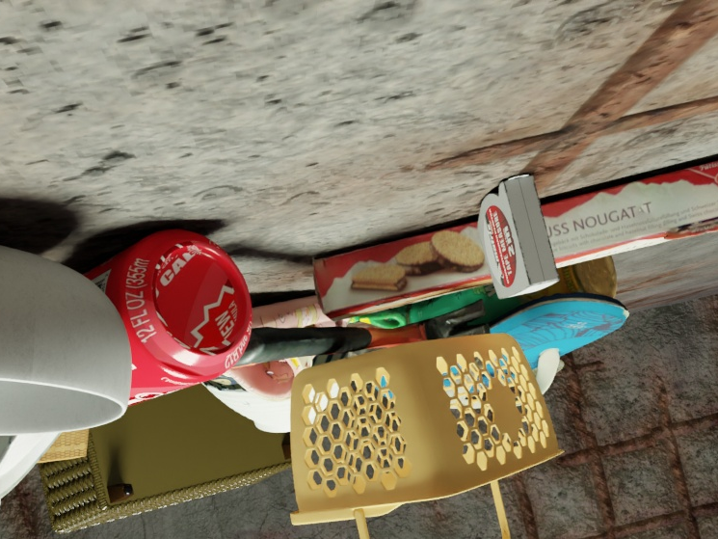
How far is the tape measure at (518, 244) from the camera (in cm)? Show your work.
Opposite edges: (502, 181), (529, 294)
Physical span parallel to the image plane ≈ 6.6 cm
Span in the image = sqrt((529 - 502)^2 + (294 - 181)^2) = 116 px
Focal length ≈ 880 px
Depth = focal length * physical span / span in the image = 880 * 6.6 / 116 = 50.1 cm
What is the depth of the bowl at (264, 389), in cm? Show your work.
Opposite edges: (206, 382), (339, 358)
Physical span parallel to the image plane ≈ 14.3 cm
Span in the image = sqrt((339 - 206)^2 + (382 - 358)^2) = 135 px
Depth = focal length * physical span / span in the image = 880 * 14.3 / 135 = 93.2 cm
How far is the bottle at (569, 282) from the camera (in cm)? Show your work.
Opposite edges: (375, 325), (616, 272)
Physical span parallel to the image plane ≈ 21.9 cm
Span in the image = sqrt((616 - 375)^2 + (325 - 272)^2) = 247 px
Depth = focal length * physical span / span in the image = 880 * 21.9 / 247 = 78.0 cm
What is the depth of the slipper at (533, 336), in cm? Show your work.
Opposite edges: (442, 324), (623, 324)
Physical span parallel to the image plane ≈ 15.9 cm
Span in the image = 623 - 442 = 181 px
Depth = focal length * physical span / span in the image = 880 * 15.9 / 181 = 77.3 cm
